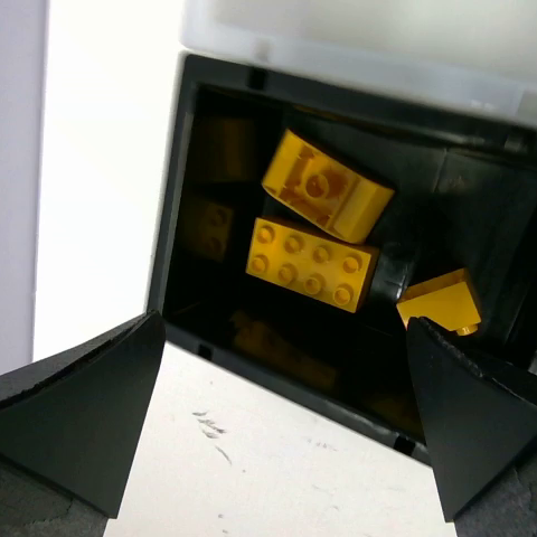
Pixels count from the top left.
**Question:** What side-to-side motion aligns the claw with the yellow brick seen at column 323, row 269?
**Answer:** 16 millimeters right

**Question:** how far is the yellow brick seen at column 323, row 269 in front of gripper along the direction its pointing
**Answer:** 59 millimeters

